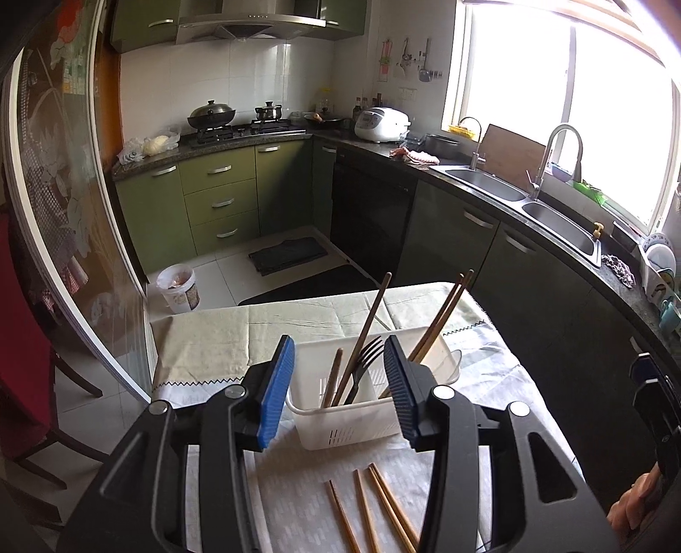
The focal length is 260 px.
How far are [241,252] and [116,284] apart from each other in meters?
0.971

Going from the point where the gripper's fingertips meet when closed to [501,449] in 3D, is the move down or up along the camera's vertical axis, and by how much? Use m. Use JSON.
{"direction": "down", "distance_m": 0.019}

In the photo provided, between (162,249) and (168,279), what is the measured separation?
26.5cm

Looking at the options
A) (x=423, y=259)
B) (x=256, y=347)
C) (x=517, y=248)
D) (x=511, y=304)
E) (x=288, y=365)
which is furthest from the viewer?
(x=423, y=259)

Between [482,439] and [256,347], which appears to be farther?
[256,347]

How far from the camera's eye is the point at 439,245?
1046mm

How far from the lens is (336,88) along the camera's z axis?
1774 millimetres

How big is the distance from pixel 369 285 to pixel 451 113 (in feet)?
4.029

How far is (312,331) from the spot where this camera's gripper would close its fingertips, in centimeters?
30.0

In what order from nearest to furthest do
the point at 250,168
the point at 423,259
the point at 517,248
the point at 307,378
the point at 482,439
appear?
1. the point at 482,439
2. the point at 307,378
3. the point at 517,248
4. the point at 423,259
5. the point at 250,168

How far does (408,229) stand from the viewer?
1.167 m

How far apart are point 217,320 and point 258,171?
1.334 metres

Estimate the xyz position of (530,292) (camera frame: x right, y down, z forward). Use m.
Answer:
(0.673, 0.049, 0.740)

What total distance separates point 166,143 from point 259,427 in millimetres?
1779

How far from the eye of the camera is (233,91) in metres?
1.469

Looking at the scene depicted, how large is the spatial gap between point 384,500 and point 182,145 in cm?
187.0

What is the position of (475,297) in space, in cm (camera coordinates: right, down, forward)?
(56.0, 7.7, 96.8)

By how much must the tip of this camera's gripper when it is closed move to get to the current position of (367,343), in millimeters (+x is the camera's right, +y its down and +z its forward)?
(27, 23, 99)

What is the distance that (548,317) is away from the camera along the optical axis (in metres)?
0.691

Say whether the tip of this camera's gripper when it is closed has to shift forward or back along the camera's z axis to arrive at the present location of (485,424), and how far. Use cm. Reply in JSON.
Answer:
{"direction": "back", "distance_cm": 6.4}

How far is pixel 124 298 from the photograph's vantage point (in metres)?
0.957

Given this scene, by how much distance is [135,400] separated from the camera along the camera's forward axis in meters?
0.868

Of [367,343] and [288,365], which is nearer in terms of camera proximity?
[288,365]

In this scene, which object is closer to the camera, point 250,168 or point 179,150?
point 179,150

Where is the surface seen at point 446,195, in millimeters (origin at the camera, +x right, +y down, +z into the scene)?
(423, -327, 929)

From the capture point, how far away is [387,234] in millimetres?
1299

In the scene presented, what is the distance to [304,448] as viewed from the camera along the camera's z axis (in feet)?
0.898
